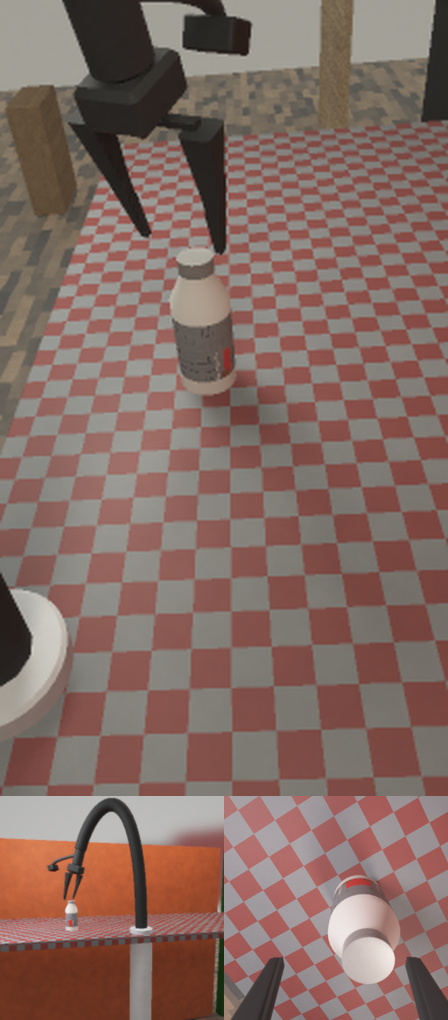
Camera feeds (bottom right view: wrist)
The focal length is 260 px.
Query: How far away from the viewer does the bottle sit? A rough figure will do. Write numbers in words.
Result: one hundred fifty millimetres
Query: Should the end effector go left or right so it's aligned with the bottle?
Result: right
